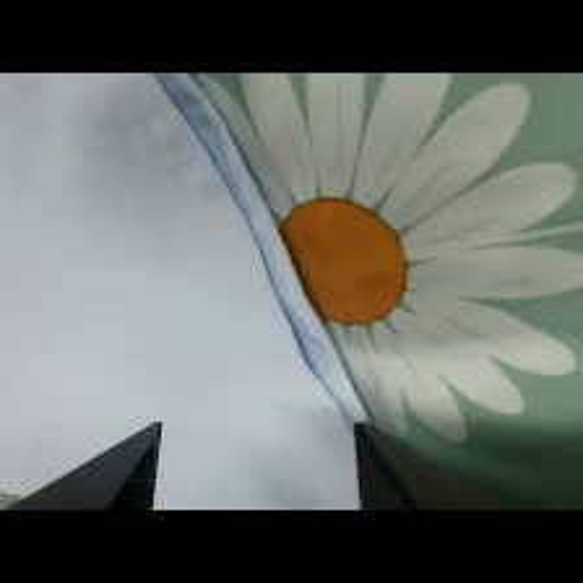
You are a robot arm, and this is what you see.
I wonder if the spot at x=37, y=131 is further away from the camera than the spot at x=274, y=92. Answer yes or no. Yes.
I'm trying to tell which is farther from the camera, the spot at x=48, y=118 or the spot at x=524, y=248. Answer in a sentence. Ranking the spot at x=48, y=118 and the spot at x=524, y=248 by depth, the farther comes out as the spot at x=48, y=118.
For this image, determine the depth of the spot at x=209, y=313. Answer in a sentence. From the viewpoint of this photo, the spot at x=209, y=313 is 203 mm away.
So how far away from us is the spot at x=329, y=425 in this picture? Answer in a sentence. The camera sees the spot at x=329, y=425 at a depth of 203 mm.
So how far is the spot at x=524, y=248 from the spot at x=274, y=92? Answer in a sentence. The segment joining the spot at x=524, y=248 and the spot at x=274, y=92 has a length of 73 mm.
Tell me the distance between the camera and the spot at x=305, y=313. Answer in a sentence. The spot at x=305, y=313 sits 183 mm from the camera.
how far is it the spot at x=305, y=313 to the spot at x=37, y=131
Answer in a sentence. The estimated distance from the spot at x=37, y=131 to the spot at x=305, y=313 is 108 mm.
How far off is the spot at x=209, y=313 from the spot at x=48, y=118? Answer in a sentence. The real-world distance between the spot at x=48, y=118 and the spot at x=209, y=313 is approximately 82 mm.
